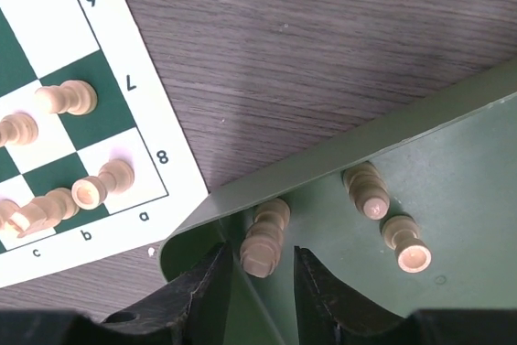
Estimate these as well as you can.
* **left/right shift for the green tray at (466, 157):** 91 mm right
* **the green tray at (466, 157) forward separation from the jaw tips along the approach axis:** 39 mm
* **required lateral move for the board at (37, 40):** Left
